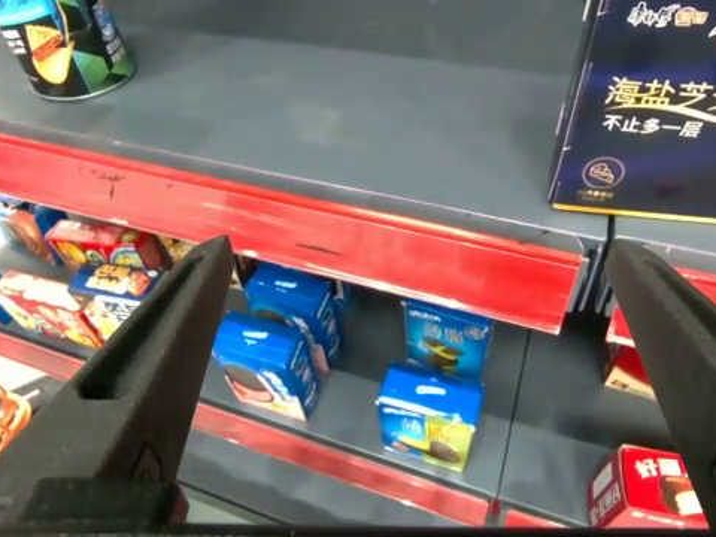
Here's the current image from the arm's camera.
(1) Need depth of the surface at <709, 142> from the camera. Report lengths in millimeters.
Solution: 177 mm.
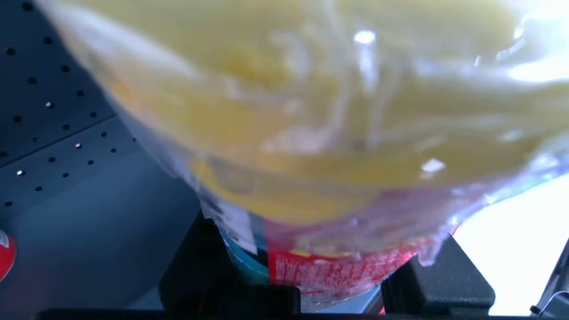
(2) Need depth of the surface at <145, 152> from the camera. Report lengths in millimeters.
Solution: 331 mm.
